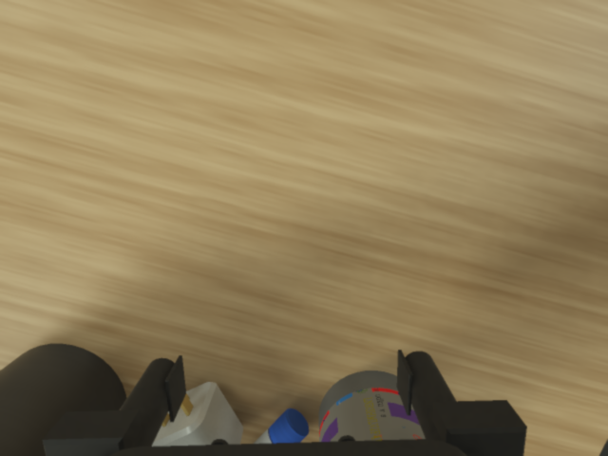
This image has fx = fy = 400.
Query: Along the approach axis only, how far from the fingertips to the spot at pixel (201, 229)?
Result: ~4.1 cm
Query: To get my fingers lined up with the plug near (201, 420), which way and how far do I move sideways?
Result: left 4.0 cm
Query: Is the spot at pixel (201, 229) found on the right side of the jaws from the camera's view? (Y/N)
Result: N
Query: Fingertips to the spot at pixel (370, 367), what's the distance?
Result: ~6.0 cm
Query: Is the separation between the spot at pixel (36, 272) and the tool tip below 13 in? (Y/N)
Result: Y
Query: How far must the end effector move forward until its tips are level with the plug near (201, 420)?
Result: ~0.8 cm
